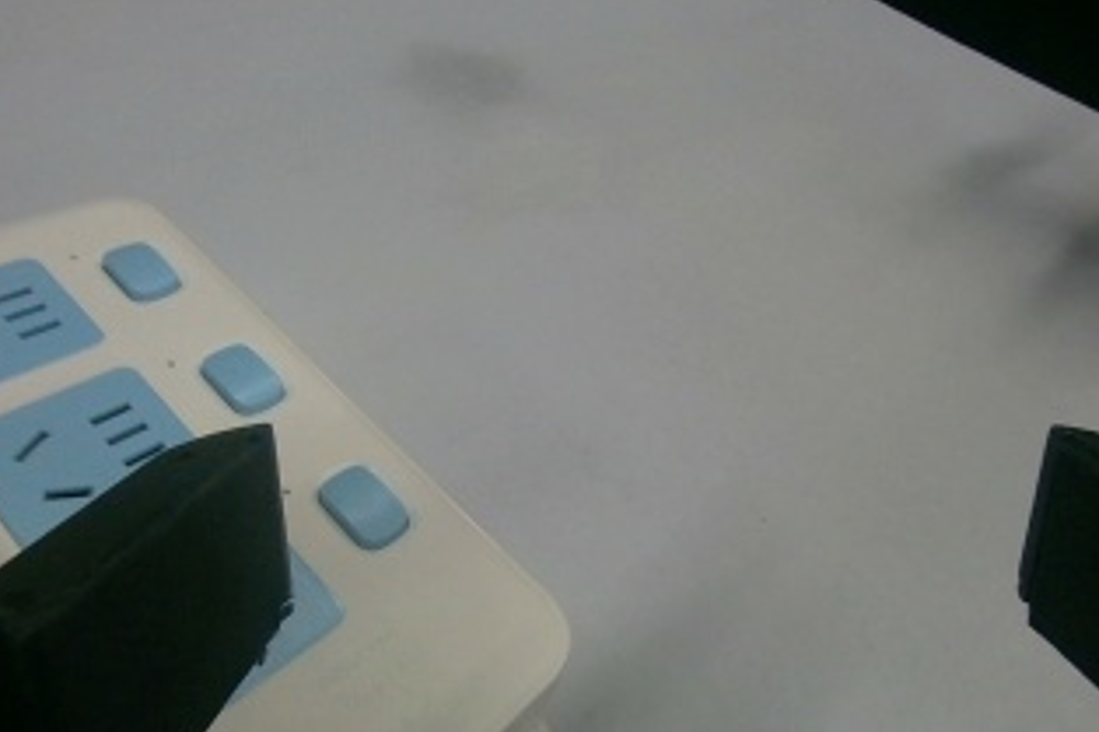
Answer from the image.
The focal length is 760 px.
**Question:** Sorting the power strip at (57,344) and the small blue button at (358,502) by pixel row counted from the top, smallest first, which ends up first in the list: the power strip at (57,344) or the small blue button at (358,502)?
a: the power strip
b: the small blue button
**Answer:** a

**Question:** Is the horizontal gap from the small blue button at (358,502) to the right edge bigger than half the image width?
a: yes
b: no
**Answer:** a

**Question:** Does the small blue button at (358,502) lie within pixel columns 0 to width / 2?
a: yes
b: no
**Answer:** a

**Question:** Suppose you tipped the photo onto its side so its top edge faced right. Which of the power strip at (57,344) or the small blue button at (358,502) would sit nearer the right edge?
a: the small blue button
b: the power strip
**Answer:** b

